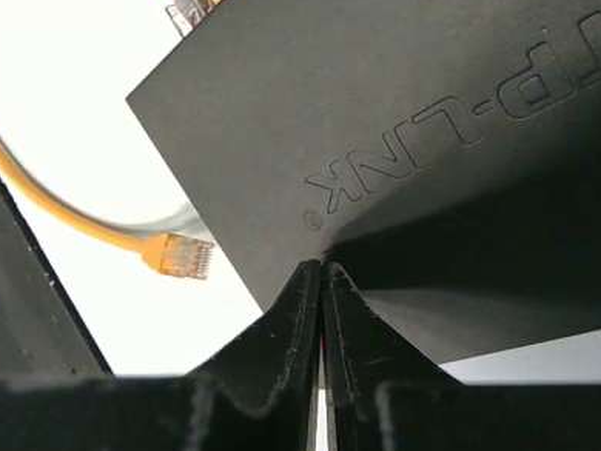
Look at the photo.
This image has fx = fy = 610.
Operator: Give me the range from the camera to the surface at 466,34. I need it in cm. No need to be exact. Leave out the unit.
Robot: 11
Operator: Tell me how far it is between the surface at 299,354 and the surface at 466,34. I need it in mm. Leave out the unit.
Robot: 64
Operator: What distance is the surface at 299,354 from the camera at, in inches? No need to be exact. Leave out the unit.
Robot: 4
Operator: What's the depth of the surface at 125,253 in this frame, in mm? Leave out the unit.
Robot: 246
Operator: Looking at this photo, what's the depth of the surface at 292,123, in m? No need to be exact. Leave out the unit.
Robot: 0.14
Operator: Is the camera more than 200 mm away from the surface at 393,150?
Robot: No
